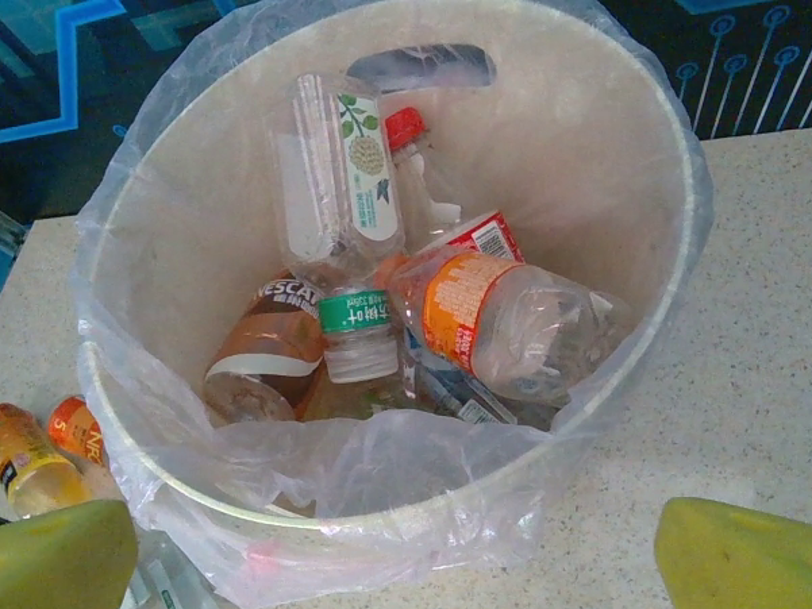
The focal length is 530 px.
To centre the thin plastic liner near 570,127 in the photo, should the thin plastic liner near 570,127 be slid right or left, as seen from the camera?

Left.

If a right-to-left scan line sweeps across the photo, does it pass the gripper before or after the brown Nescafe bottle near 265,370?

Before.

If you flipped this picture across its vertical axis, on which side of the brown Nescafe bottle near 265,370 would the thin plastic liner near 570,127 be: left or right?

Left.

